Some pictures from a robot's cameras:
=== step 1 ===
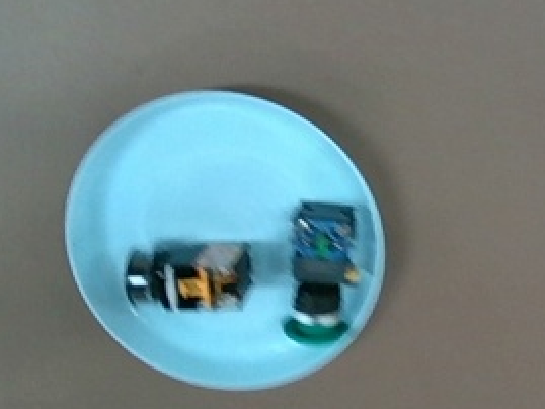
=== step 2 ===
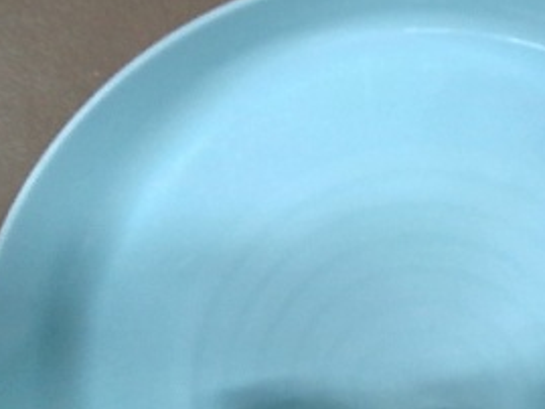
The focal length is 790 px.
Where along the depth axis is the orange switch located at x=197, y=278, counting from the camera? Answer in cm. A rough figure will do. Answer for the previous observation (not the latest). 46
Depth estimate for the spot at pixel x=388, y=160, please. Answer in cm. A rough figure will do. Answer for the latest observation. 17
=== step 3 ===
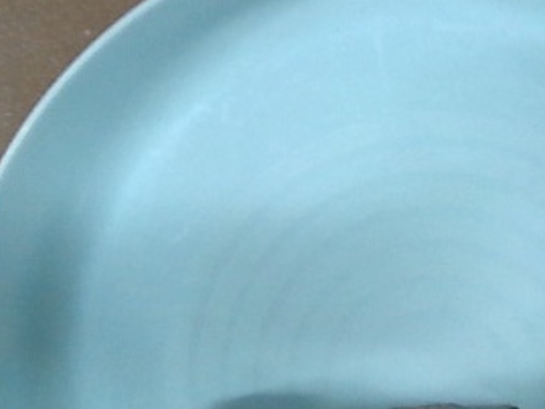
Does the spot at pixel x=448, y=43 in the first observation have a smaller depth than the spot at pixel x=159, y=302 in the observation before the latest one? no
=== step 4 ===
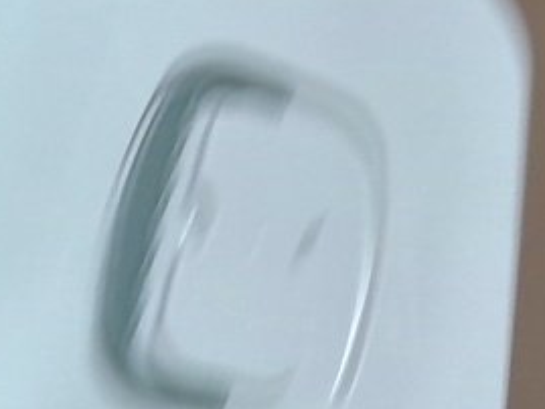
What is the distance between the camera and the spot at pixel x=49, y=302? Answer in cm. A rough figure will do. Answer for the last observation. 25
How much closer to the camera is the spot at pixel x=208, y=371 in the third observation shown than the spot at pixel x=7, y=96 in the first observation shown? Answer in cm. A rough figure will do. 32
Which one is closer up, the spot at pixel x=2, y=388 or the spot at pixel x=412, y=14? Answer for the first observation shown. spot at pixel x=412, y=14
